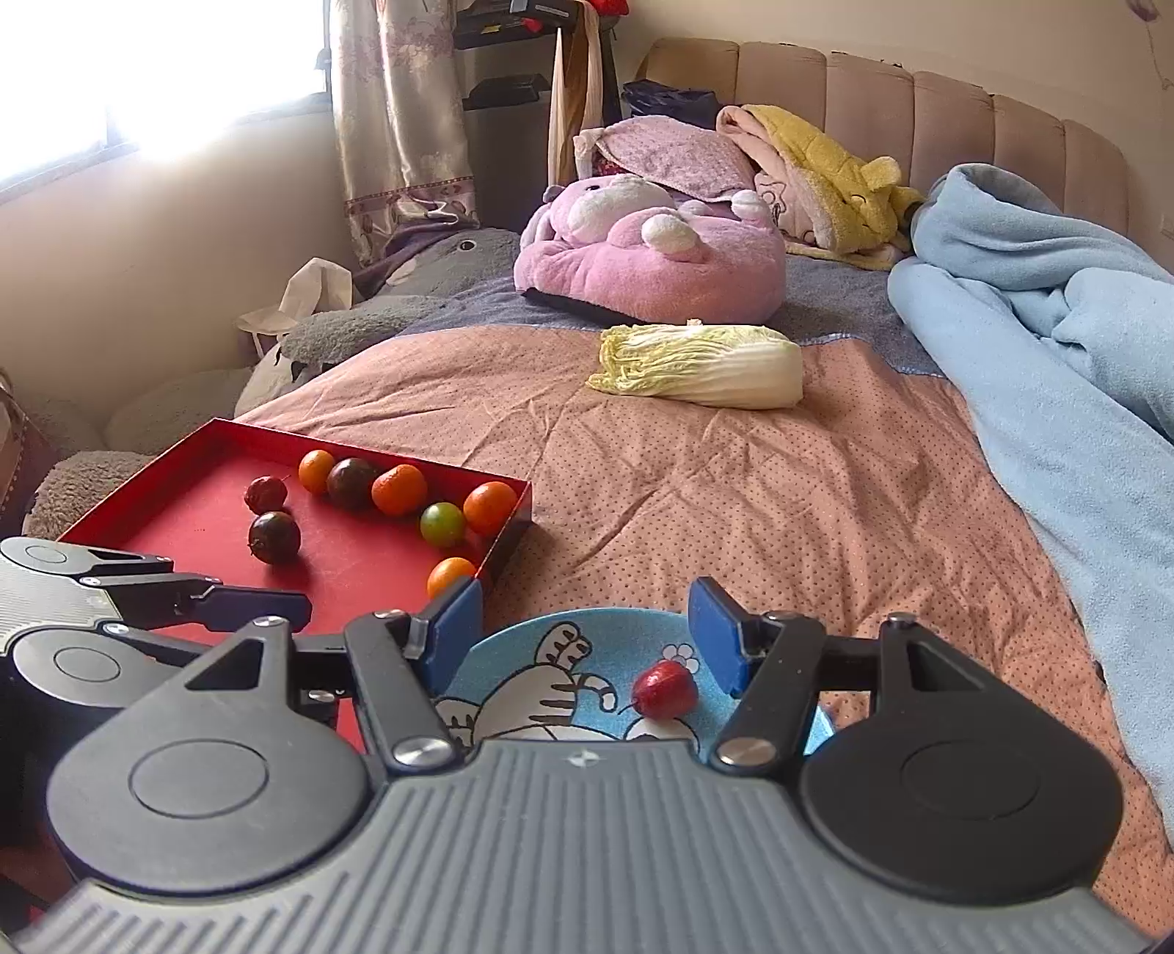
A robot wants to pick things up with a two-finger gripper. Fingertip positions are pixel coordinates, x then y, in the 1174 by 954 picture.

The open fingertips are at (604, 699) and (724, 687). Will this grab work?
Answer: Yes

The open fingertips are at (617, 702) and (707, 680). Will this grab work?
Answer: Yes

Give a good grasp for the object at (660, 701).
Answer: [[661, 657], [669, 732]]

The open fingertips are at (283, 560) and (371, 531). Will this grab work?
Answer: No

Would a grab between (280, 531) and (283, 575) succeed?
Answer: Yes

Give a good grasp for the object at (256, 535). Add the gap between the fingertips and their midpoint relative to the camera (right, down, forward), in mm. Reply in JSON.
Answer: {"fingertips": [[259, 586], [302, 521]], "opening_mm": 65, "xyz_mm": [-210, 64, 335]}

